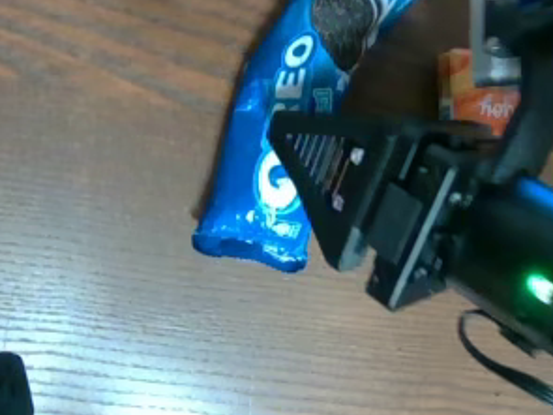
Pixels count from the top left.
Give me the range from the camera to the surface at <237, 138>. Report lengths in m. about 0.307 metres
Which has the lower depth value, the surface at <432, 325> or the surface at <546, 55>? the surface at <546, 55>
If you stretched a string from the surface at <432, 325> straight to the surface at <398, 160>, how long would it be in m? about 0.177 metres
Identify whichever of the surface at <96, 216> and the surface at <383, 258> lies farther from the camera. the surface at <96, 216>
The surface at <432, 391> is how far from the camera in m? about 0.371 metres
